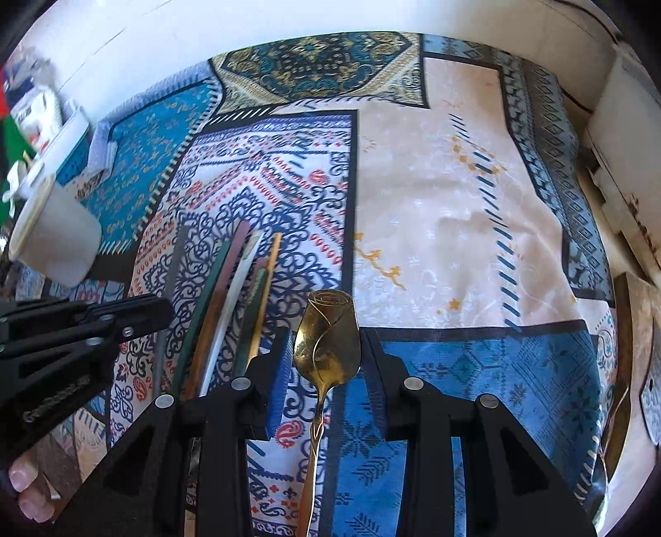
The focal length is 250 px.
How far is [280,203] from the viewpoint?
6.62 inches

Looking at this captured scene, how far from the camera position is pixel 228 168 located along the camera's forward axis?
19.3 cm

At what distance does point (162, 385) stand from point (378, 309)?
14.3cm

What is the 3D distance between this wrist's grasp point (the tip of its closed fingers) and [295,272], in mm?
44

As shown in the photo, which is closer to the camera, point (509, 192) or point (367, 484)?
point (367, 484)

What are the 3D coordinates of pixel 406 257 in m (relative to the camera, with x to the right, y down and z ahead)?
(0.048, -0.009, 0.141)

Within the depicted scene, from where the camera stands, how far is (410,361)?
12.1 cm

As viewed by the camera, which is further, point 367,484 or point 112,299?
point 112,299

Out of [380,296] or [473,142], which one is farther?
[473,142]

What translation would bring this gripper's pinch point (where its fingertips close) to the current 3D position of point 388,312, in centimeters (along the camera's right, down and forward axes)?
(3.3, -1.6, 0.2)

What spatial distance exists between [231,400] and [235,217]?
131 mm

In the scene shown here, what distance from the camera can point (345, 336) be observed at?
0.111 metres

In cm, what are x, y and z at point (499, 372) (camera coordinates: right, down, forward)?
(9.8, 5.6, 10.9)

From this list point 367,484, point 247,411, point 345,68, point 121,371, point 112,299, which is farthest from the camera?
point 345,68

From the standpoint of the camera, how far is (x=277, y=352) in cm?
9.8

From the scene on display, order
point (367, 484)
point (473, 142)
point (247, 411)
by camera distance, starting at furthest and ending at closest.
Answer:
point (473, 142) → point (367, 484) → point (247, 411)

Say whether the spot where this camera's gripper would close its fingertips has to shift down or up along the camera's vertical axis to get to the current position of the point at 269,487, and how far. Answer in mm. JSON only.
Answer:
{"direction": "down", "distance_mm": 80}

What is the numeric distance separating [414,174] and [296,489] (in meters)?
0.214

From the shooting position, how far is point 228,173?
0.185 m

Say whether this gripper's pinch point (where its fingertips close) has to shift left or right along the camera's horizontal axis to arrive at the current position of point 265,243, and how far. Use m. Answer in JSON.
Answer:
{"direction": "left", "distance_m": 0.037}

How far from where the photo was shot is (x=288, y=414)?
0.383ft

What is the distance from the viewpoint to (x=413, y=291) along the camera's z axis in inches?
5.27

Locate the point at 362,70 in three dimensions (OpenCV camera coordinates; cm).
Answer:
(4.3, -22.1, 21.2)

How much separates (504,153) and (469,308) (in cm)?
16.2

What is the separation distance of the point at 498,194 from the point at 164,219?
0.262 meters

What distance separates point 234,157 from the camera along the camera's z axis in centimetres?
19.7

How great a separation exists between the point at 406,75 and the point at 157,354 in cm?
34.1
